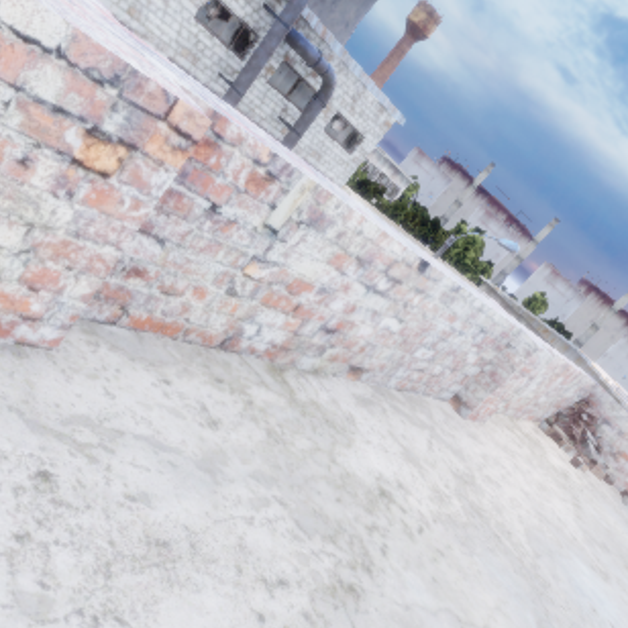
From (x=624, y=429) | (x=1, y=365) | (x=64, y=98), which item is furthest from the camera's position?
(x=624, y=429)

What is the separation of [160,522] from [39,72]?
3.43 feet

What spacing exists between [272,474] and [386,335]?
1650 millimetres

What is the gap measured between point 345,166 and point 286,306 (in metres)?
32.8

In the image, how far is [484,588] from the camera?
274 centimetres

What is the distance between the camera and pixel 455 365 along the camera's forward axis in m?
4.81

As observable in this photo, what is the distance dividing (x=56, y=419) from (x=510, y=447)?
4.77 metres

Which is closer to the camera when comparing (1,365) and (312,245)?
(1,365)

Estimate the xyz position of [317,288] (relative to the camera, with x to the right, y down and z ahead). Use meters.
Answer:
(0.01, -0.09, 2.97)

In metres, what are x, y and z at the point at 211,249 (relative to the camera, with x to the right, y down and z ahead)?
(-0.37, -0.21, 2.38)

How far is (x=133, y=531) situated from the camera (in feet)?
4.98

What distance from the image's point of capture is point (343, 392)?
11.7 ft

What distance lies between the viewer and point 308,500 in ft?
7.46

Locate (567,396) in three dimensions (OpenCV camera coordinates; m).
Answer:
(3.16, 1.08, 8.13)

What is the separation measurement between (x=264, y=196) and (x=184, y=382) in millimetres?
709

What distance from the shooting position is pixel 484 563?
117 inches

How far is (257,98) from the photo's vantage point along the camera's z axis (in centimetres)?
2864

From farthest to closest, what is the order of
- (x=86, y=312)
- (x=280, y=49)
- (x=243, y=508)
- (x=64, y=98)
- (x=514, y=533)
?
(x=280, y=49)
(x=514, y=533)
(x=86, y=312)
(x=243, y=508)
(x=64, y=98)

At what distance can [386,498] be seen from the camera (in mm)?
2788

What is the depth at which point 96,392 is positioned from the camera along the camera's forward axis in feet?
6.27

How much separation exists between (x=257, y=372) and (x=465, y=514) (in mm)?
1403

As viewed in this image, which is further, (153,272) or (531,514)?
(531,514)

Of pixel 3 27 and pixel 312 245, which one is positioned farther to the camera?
pixel 312 245
